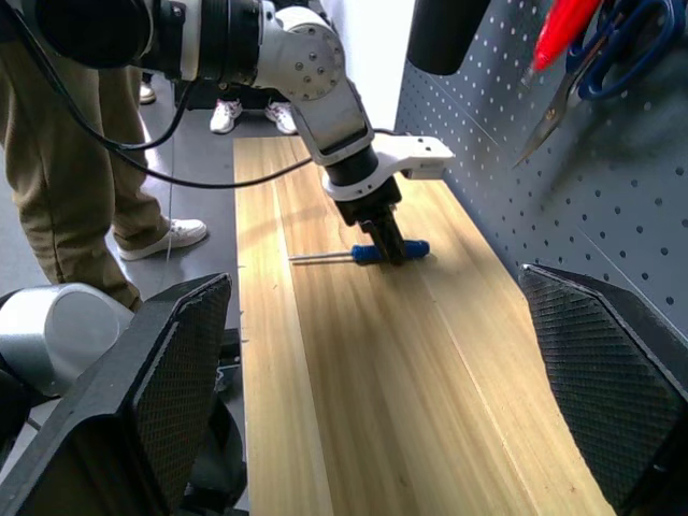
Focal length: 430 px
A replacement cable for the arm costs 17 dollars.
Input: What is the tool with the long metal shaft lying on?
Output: It is lying on the wooden tabletop.
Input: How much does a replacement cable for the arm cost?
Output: 17 dollars
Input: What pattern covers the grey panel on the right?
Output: Rows of small round holes
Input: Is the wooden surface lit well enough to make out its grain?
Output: Yes, the wooden surface is brightly lit and its grain is easy to see.
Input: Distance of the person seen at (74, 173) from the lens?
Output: 81.9 cm.
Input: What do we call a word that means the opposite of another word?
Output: It is called an antonym.
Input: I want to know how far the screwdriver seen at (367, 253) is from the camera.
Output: 45.2 cm.
